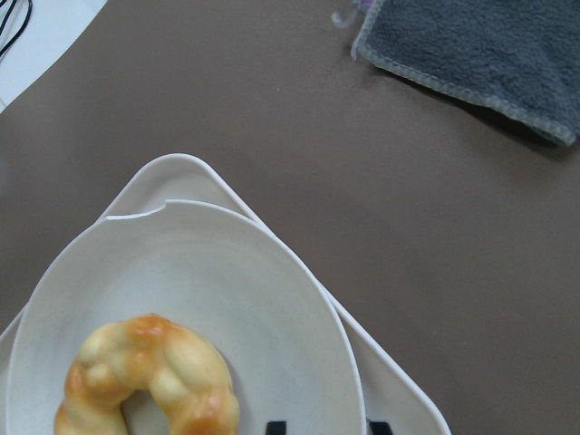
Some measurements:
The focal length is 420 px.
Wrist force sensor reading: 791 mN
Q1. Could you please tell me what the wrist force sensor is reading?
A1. The wrist force sensor is reading 791 mN.

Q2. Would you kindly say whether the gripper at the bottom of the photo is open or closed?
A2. The gripper appears to be open, as its two dark tips are apart.

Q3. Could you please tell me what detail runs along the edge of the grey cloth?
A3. A line of pale stitching

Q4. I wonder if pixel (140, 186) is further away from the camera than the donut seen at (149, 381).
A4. Yes

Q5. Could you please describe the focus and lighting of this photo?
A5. Slightly soft focus, muted lighting

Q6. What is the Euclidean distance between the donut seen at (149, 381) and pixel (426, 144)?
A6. 171 millimetres

